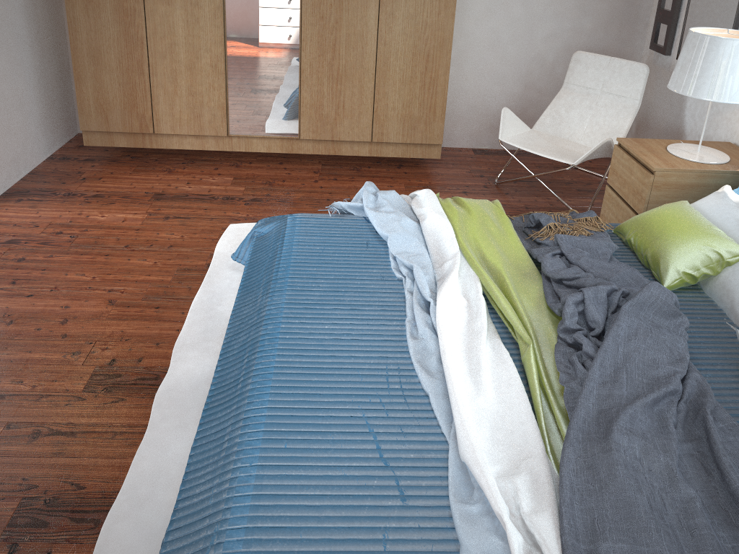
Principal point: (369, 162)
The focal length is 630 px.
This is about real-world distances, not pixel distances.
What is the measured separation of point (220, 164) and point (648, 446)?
310 cm

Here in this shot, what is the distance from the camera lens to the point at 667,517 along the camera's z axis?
124 centimetres

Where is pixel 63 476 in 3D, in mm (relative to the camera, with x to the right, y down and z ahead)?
(-858, 879, 1764)

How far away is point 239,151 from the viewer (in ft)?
12.8

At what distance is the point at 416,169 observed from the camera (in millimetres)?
4091

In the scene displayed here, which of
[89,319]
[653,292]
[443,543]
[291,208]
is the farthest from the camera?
[291,208]

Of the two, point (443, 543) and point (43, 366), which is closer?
point (443, 543)

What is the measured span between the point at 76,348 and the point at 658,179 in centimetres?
253

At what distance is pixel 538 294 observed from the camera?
208 cm

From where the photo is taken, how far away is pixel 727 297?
2.17 m

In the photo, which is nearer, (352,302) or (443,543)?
(443,543)

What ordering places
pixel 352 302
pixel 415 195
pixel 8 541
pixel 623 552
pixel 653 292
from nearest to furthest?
pixel 623 552, pixel 8 541, pixel 653 292, pixel 352 302, pixel 415 195

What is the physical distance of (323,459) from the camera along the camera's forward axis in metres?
1.49

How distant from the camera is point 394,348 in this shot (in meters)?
1.89

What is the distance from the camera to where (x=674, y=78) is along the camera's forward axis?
2.95 metres

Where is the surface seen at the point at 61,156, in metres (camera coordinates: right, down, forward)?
(-1.95, -0.04, 3.98)

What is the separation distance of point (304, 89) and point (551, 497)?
278cm

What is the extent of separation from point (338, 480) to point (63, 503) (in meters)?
0.81

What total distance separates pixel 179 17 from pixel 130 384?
2149mm

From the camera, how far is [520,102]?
4.43m

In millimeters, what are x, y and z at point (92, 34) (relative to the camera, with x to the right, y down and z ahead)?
(-1576, -728, 3586)

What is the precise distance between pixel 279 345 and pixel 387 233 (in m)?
0.70

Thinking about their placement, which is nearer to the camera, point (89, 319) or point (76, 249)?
point (89, 319)
